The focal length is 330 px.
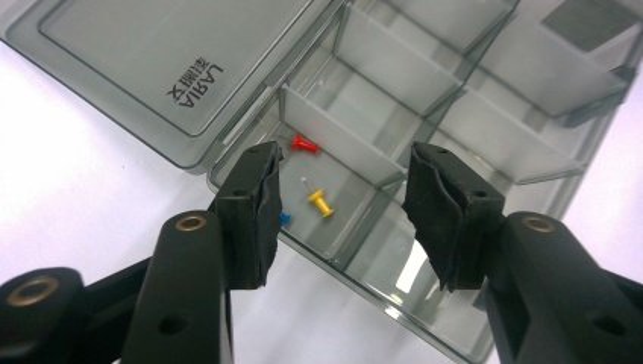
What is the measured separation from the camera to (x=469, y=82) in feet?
0.629

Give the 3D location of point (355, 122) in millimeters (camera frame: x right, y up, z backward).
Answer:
(18, 33, -179)

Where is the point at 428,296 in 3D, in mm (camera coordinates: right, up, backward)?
(55, -59, -169)

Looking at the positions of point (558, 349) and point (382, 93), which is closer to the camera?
point (558, 349)

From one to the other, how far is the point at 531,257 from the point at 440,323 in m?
0.123

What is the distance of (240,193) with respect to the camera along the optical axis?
7.8 cm

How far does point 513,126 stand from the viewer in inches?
5.75

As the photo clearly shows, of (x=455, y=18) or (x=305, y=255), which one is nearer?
(x=305, y=255)

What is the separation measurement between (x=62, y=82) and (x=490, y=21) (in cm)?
21.2

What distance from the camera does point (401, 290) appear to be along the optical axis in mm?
168

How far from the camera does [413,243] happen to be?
173 millimetres

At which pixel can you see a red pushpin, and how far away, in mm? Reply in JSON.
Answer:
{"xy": [301, 144], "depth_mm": 169}

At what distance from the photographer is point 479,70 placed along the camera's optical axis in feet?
0.637

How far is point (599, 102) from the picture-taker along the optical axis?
16.3 centimetres

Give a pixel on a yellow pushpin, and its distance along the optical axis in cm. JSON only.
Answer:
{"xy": [323, 205], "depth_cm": 16.3}

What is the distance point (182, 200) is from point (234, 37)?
0.282 ft

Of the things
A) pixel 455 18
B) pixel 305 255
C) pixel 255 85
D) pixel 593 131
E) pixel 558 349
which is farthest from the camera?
pixel 593 131

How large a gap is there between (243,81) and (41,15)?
111 mm

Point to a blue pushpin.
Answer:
(285, 220)

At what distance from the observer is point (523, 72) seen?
0.178m
